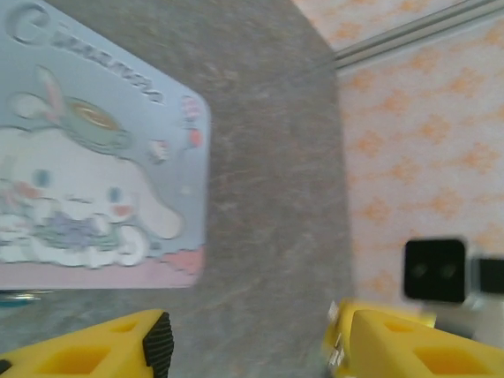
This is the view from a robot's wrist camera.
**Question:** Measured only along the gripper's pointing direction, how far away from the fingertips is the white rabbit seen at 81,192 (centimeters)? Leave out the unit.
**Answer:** 7.7

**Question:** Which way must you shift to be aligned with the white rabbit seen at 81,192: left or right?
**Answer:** left

